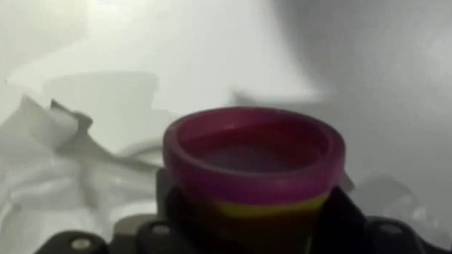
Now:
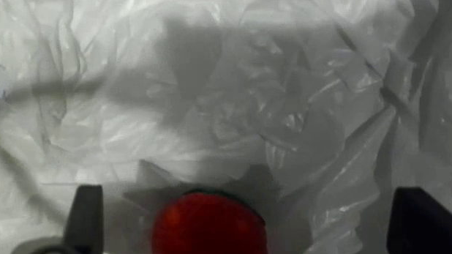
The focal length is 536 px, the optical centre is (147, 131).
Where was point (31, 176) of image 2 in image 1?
out of view
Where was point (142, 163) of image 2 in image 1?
out of view
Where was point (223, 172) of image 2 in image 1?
out of view
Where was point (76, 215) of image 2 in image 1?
on the gripper
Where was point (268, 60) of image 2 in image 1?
out of view
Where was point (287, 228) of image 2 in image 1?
out of view
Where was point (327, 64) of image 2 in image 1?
out of view
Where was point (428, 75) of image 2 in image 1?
out of view
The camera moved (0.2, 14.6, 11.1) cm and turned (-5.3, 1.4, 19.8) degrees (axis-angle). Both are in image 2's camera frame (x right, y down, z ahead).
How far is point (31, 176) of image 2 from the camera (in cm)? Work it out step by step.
In image 1: out of view, so can't triangulate
Estimated depth ≈ 22.1 cm
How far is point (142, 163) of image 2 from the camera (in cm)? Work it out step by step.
In image 1: out of view, so can't triangulate
Estimated depth ≈ 22.2 cm
